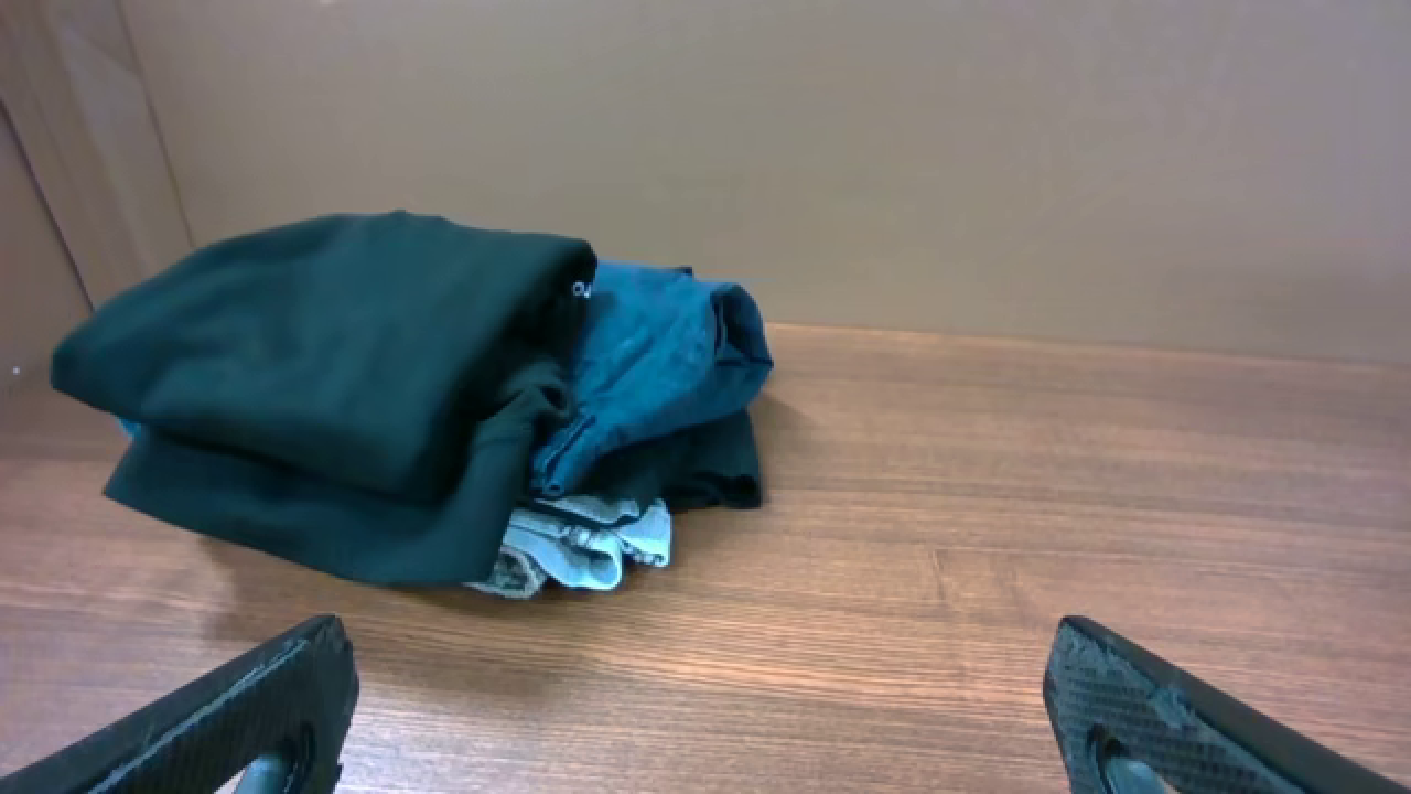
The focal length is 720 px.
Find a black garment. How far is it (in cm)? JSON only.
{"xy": [331, 360], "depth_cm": 30.6}
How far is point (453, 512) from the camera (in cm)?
28.8
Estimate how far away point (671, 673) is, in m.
0.301
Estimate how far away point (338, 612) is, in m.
0.325
